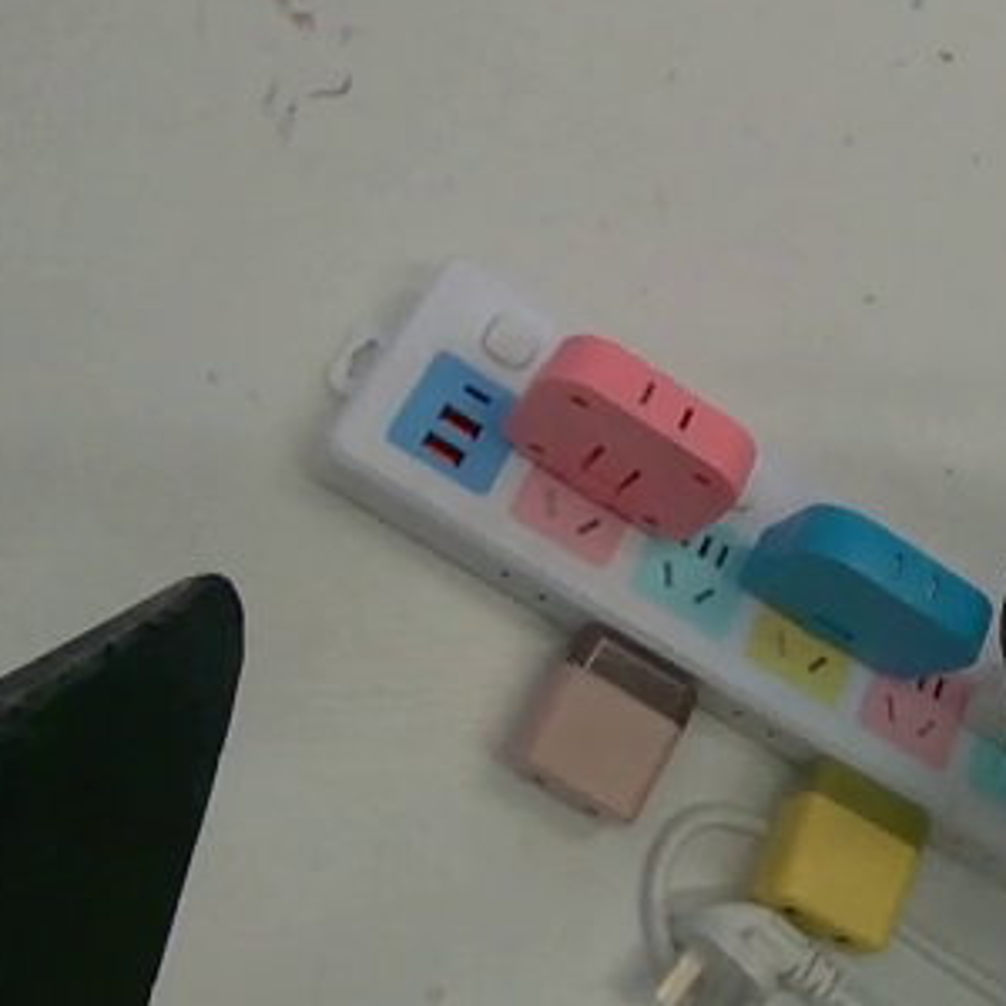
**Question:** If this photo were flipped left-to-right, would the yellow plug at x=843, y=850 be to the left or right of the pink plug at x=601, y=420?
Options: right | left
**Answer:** left

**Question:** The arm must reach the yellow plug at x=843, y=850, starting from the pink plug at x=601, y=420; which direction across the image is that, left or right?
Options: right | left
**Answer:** right

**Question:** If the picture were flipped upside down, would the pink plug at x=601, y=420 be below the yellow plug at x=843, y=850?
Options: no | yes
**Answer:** yes

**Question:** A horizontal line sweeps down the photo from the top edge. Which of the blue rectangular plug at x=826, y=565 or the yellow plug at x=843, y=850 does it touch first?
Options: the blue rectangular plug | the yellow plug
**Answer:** the blue rectangular plug

